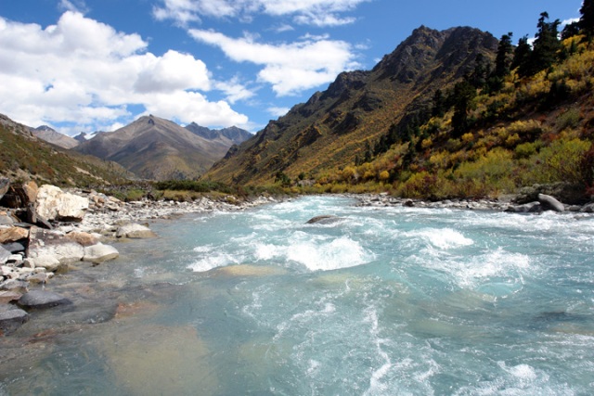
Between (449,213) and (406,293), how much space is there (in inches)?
519

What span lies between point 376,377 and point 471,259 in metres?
6.10

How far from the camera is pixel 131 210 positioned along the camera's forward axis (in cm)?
2330

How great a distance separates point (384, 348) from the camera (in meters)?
4.80

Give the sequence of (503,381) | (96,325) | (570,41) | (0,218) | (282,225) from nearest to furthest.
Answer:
(503,381)
(96,325)
(0,218)
(282,225)
(570,41)

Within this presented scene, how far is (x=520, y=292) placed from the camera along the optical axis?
6559 mm

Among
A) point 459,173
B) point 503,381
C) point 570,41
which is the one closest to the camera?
point 503,381

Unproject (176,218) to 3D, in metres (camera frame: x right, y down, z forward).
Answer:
(-7.79, 1.32, 20.89)

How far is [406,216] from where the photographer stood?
18281 millimetres

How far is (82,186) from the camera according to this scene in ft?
140

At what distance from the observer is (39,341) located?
508 centimetres

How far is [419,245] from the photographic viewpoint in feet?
35.3

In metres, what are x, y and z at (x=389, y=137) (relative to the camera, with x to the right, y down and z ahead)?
(18.85, -12.32, 65.81)

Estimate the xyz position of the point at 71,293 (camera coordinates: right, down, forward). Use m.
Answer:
(-5.03, 2.13, 7.17)

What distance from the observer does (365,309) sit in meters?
6.16

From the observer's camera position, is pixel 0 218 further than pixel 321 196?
No

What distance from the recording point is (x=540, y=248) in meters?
9.62

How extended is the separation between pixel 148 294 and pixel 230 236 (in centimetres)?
704

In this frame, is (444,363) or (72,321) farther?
(72,321)

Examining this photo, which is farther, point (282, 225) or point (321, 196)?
point (321, 196)

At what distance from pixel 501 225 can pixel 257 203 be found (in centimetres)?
2505

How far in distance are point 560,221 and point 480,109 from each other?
90.0ft

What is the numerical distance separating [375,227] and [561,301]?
890cm
